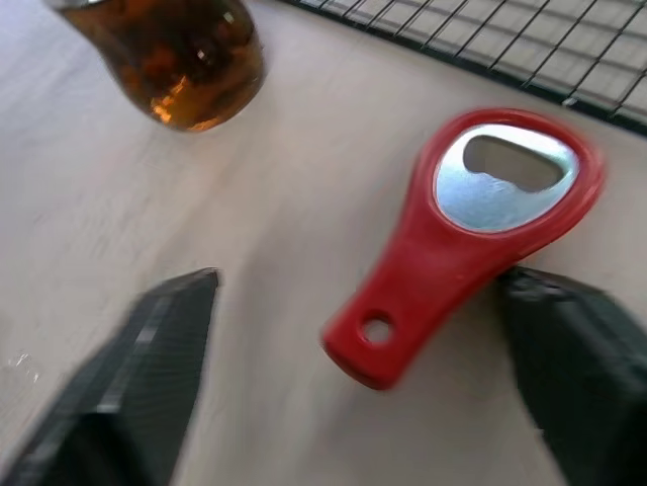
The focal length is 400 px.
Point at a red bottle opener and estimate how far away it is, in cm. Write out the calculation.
Position in the image: (468, 225)
Opposite edges: (323, 340), (563, 128)
Size in the image = √((563 − 323)² + (340 − 128)²) = 320 px
Real size ≈ 7.7 cm
Depth = focal length × real size / size in the image = 400 × 7.7 / 320 = 9.6 cm
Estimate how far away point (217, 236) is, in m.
0.13
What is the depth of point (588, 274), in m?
0.09
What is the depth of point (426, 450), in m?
0.08
